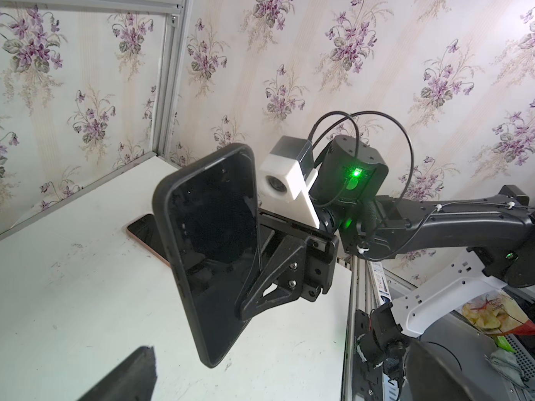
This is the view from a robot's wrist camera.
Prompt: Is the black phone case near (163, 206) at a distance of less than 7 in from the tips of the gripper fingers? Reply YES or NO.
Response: YES

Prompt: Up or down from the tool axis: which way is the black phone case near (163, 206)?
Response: up

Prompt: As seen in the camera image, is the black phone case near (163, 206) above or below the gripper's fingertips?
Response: above

